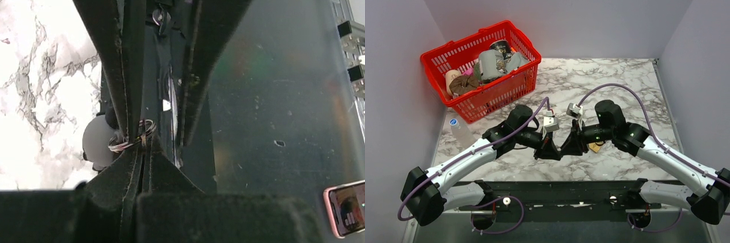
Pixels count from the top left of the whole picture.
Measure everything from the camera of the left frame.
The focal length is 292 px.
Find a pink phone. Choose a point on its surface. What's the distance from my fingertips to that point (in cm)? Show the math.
Where the fingertips would meet: pixel (146, 141), depth ~ 14.9 cm
Pink phone: pixel (354, 208), depth ~ 49.3 cm
Ahead = object depth - fingertip depth = 49.3 - 14.9 = 34.4 cm
Right of the fingertips ~ 34.1 cm
Down from the fingertips ~ 16.0 cm
Distance = sqrt(ahead**2 + right**2 + down**2) = sqrt(34.4**2 + 34.1**2 + 16.0**2) = 51.0 cm
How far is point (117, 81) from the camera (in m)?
0.094
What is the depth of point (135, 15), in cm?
9.2
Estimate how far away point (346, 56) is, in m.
0.646
